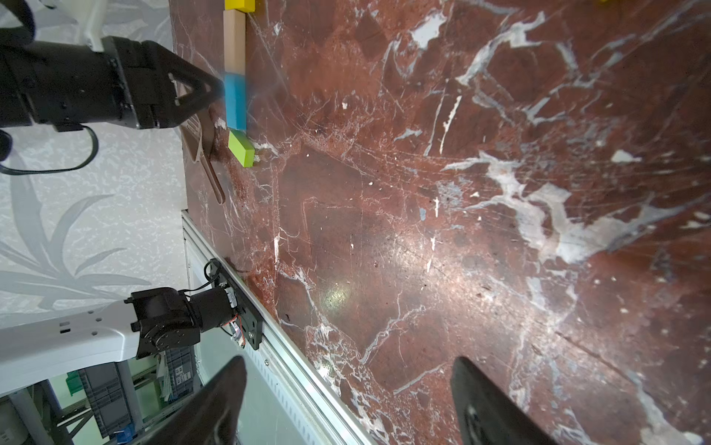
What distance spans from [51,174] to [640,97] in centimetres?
77.3

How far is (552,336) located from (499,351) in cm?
3.2

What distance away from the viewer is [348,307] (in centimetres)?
25.2

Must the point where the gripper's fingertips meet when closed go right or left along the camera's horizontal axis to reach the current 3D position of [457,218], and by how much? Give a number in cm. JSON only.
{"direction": "right", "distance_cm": 7.1}

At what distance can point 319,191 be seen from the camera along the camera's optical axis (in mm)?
253

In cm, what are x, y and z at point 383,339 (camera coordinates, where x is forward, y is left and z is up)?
(22.6, -3.3, -9.7)

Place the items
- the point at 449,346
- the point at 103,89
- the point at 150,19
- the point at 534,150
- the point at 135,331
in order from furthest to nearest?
1. the point at 150,19
2. the point at 135,331
3. the point at 103,89
4. the point at 449,346
5. the point at 534,150

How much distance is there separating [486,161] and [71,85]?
1.023ft

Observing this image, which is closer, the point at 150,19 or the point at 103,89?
the point at 103,89

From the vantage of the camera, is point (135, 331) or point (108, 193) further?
point (108, 193)

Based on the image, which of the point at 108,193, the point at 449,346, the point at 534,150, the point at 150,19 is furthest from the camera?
the point at 108,193

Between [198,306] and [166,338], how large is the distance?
2.31 inches

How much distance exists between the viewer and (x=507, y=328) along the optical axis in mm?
153

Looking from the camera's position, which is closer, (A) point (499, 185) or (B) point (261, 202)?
(A) point (499, 185)

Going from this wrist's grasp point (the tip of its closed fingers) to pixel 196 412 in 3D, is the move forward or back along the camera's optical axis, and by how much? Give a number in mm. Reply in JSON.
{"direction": "back", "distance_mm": 28}

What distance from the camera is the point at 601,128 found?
11.1 cm

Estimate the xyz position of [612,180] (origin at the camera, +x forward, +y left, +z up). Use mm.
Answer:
(112, -119, 18)

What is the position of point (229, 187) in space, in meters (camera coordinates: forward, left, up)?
(0.410, 0.194, 0.056)

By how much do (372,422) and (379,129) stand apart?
26.7 cm

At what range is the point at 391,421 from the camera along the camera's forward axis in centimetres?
23.8

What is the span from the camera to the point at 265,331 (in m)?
0.405

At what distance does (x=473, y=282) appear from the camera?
16.2cm

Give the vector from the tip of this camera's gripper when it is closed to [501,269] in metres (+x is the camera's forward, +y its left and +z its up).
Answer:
(0.054, -0.092, 0.025)

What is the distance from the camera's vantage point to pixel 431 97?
16.1cm

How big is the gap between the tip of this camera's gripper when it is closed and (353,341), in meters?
0.172

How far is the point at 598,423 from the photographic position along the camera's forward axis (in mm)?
130

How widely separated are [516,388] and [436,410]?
0.232 feet
